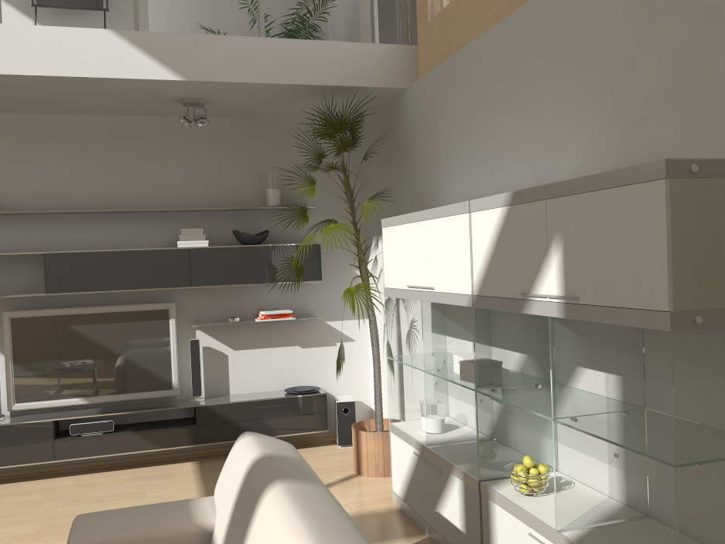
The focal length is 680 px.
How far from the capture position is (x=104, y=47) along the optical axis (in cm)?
420

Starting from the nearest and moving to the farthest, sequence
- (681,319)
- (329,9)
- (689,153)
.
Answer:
(681,319) → (689,153) → (329,9)

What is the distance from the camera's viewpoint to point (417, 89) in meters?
4.59

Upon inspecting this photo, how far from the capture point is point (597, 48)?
9.09 ft

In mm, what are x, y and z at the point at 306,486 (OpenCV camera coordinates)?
(-174, 662, 2100)

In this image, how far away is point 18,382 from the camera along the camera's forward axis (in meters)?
4.99

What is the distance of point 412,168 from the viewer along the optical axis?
187 inches

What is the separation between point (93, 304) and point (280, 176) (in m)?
1.79

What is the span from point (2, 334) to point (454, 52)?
3.80 meters

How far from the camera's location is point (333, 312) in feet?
19.0

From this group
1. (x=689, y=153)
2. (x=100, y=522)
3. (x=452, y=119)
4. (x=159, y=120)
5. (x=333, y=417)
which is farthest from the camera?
(x=333, y=417)

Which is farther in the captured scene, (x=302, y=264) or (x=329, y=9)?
(x=329, y=9)

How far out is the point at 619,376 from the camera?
255 cm

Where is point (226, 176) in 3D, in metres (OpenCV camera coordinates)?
(-1.10, -0.77, 5.51)

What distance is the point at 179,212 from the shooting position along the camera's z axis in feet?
17.7

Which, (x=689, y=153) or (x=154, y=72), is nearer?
(x=689, y=153)

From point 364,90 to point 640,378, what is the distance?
2.97 meters

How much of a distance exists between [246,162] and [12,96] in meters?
1.74

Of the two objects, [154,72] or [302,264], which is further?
[302,264]

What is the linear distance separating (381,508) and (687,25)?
3073mm

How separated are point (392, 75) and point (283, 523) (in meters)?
3.62

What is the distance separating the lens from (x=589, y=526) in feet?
8.26

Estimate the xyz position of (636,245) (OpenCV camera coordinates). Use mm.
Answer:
(801, -78, 2013)
